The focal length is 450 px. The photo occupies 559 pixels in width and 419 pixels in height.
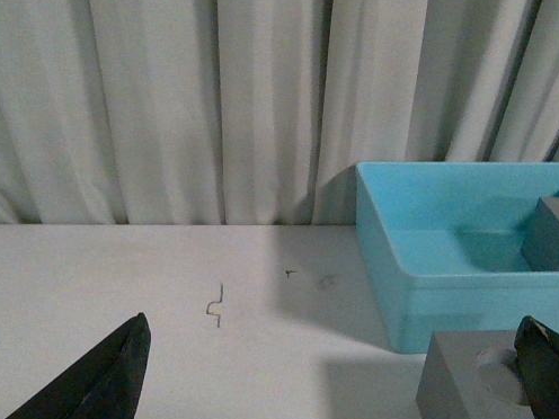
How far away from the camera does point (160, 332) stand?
455 mm

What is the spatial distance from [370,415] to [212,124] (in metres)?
0.37

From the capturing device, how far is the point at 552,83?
20.79 inches

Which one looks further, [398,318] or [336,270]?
[336,270]

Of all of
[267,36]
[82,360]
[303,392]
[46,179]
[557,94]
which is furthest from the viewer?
[46,179]

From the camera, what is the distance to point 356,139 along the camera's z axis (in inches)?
21.89

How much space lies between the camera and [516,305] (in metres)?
0.39

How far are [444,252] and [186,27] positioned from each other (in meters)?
0.41

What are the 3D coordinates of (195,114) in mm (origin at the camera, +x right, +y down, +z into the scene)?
(-100, -114, 544)

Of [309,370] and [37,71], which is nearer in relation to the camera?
[309,370]

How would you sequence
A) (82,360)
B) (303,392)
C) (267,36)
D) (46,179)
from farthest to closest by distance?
(46,179)
(267,36)
(303,392)
(82,360)

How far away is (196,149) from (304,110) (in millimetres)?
143

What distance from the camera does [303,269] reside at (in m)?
0.55

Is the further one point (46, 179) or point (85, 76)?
point (46, 179)

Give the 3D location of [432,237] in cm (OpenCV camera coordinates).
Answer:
(20.7, 3.8, 60.7)

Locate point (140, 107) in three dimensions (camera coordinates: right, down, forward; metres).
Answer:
(-0.163, -0.119, 0.533)

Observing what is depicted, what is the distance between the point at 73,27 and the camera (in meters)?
0.49

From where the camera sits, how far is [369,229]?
511 millimetres

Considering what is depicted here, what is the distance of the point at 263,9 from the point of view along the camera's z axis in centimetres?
47.2

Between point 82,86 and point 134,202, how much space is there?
0.16 metres

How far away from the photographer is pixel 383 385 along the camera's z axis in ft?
1.31

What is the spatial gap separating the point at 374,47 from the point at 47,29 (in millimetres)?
352

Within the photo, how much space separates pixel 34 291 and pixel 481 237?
0.57m
